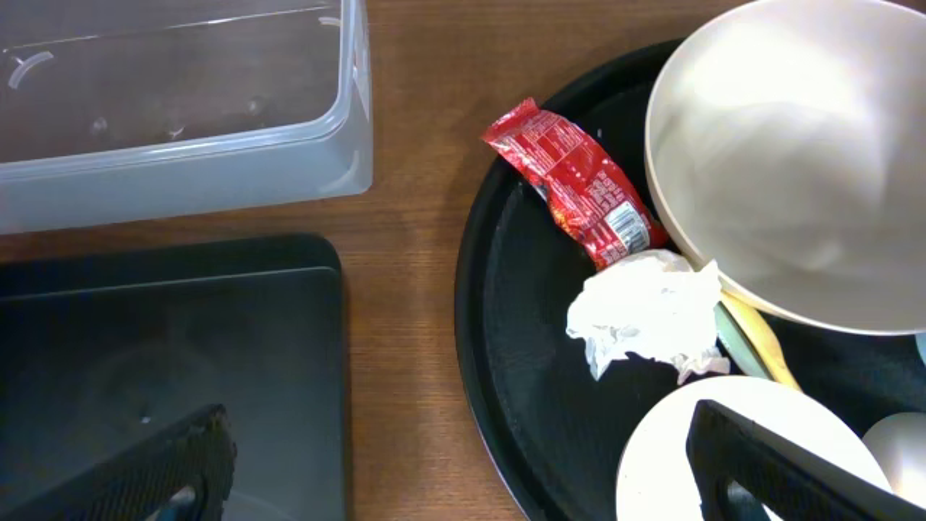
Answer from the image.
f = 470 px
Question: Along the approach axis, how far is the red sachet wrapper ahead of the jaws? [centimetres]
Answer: ~20.3 centimetres

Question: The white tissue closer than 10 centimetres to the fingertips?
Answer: no

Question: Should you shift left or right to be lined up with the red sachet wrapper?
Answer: right

